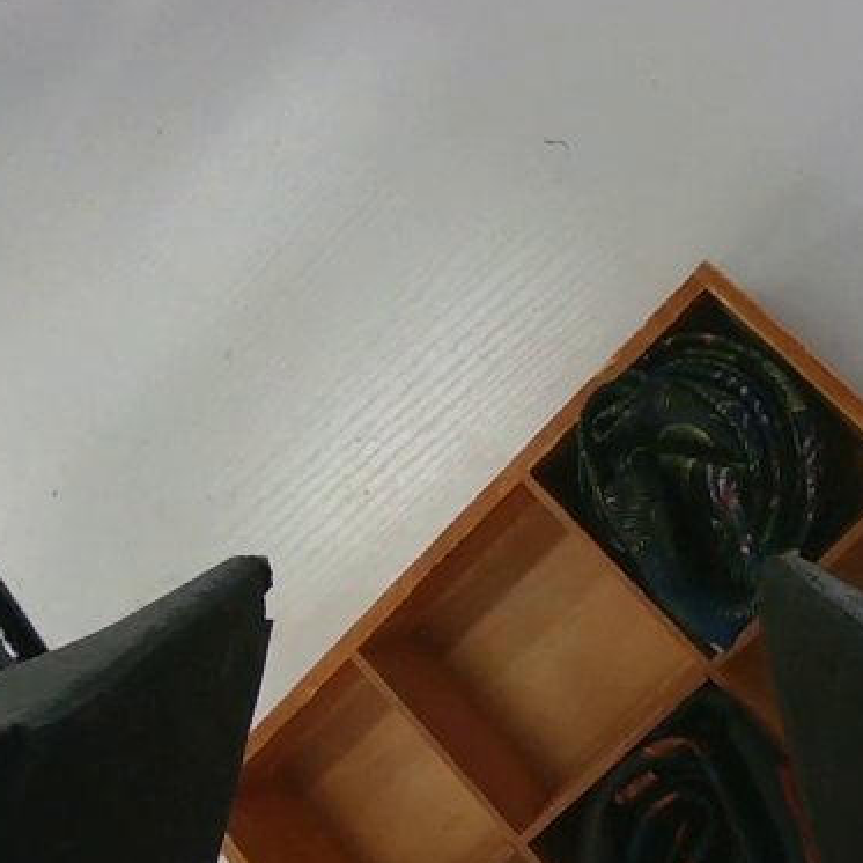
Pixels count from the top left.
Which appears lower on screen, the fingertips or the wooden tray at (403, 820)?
The wooden tray at (403, 820)
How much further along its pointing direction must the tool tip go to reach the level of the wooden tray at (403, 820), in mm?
About 32 millimetres
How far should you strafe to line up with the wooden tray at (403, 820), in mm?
Left 44 millimetres
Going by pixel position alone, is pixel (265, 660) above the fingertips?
No
